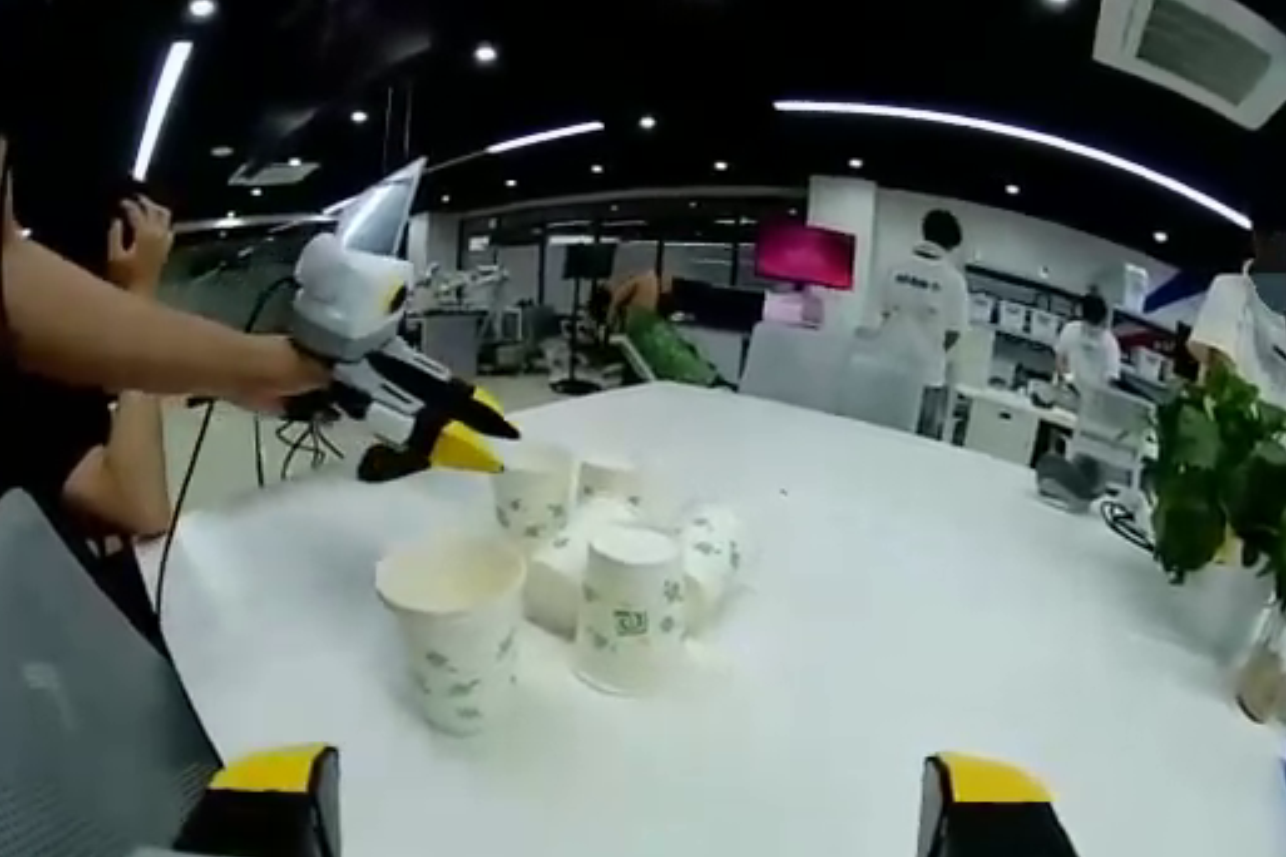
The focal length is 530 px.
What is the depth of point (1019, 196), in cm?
315.9
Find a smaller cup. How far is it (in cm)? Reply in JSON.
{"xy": [532, 487], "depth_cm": 39.3}
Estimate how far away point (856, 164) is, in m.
3.748
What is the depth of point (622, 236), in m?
4.918
